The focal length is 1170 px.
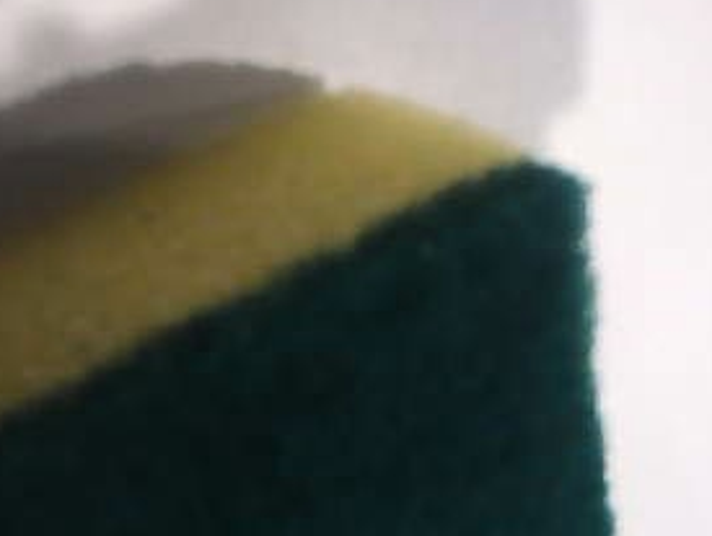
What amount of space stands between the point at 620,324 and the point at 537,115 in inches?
1.08

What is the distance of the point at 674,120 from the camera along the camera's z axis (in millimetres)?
121

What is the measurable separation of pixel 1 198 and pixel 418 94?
0.036 meters

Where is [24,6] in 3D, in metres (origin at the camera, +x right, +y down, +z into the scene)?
(-0.023, -0.018, 0.083)

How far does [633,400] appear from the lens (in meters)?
0.130

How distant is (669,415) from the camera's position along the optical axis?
0.438 ft

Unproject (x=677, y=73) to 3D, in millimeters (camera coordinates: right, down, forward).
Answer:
(33, -20, 119)

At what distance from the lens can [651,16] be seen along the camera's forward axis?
0.115m

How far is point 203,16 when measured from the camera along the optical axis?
90 mm

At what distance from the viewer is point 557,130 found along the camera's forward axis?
0.372 feet

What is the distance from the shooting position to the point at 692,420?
0.136 metres

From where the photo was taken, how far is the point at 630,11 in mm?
113

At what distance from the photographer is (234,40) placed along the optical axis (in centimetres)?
9.3

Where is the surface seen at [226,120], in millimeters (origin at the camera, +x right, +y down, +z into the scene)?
(-10, -12, 96)

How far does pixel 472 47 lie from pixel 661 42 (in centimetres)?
2.3
